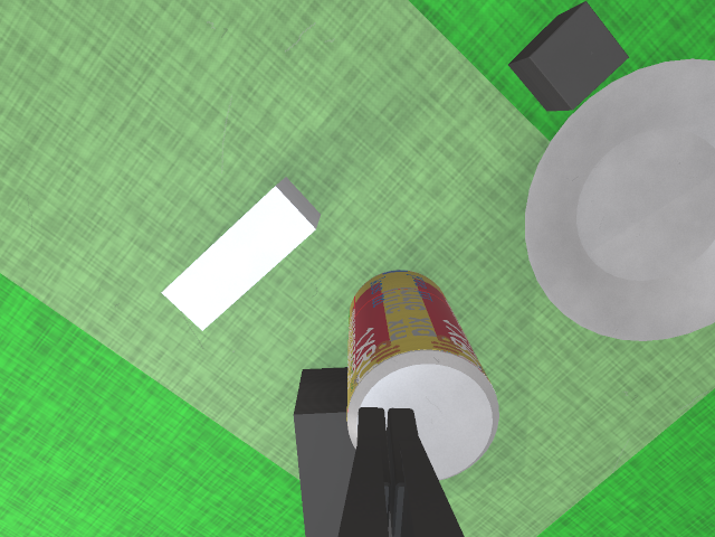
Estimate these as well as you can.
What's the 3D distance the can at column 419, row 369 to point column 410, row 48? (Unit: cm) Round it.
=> About 18 centimetres.
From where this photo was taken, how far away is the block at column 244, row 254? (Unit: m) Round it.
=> Maybe 0.27 metres.
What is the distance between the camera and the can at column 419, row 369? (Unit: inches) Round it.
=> Roughly 8 inches.
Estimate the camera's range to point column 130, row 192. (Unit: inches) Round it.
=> Point column 130, row 192 sits about 12 inches away.
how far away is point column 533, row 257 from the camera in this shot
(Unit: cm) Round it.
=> Estimated at 30 centimetres.
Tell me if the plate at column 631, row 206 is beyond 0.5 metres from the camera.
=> no
